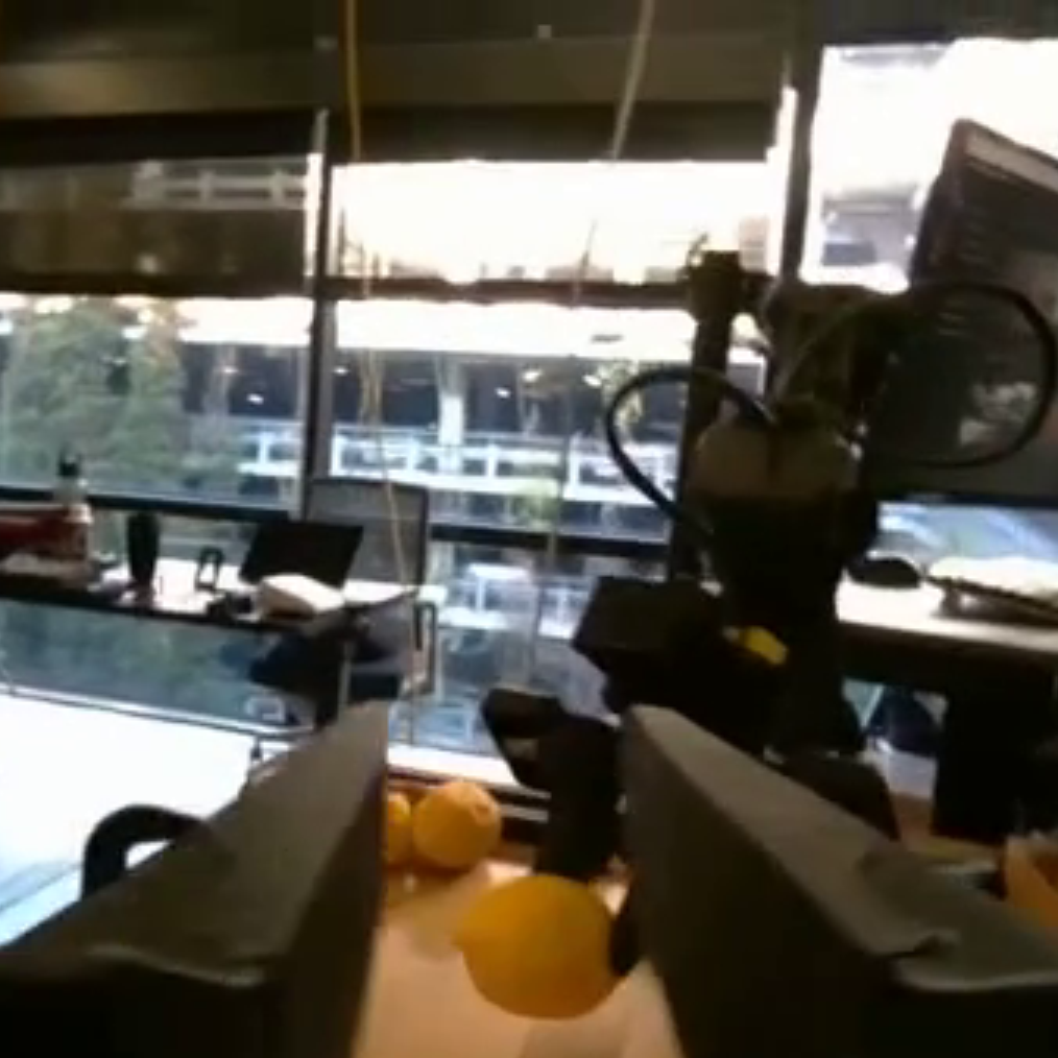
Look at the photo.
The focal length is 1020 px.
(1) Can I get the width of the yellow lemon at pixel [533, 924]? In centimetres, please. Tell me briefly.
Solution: Just about 5.3 centimetres.
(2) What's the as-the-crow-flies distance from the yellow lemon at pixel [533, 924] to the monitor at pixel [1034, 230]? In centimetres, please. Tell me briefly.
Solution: I get 102.3 centimetres.
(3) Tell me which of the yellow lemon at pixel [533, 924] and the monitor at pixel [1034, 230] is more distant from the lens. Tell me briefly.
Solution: The monitor is farther.
